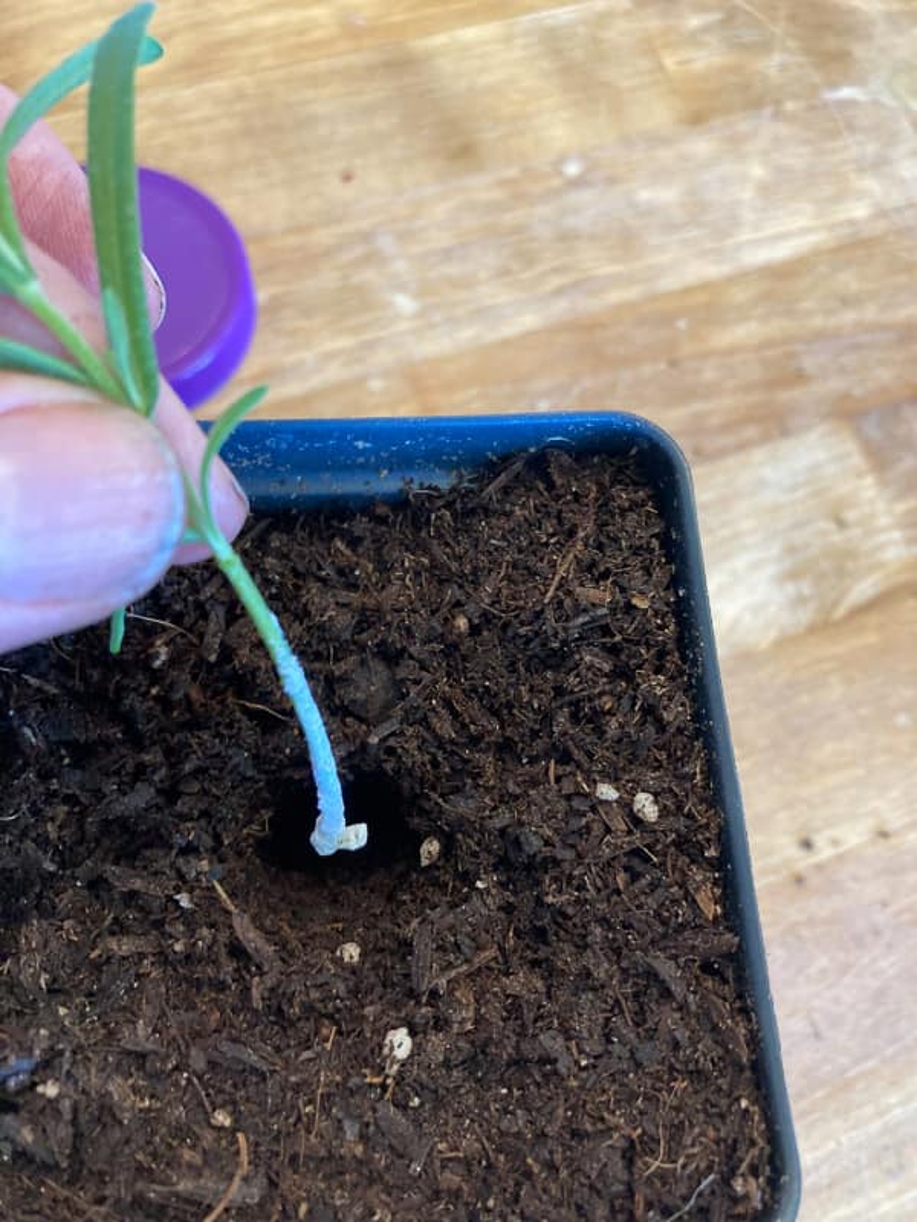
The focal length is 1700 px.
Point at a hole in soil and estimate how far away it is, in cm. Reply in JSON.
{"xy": [359, 808], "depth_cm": 21.6}
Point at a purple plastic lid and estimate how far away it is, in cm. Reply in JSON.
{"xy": [197, 284], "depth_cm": 26.7}
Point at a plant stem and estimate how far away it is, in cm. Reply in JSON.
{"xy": [298, 698], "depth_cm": 17.9}
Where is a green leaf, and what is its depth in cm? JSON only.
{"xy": [223, 437], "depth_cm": 16.2}
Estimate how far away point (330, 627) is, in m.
0.207
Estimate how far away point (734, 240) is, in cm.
28.4
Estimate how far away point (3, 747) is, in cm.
20.1
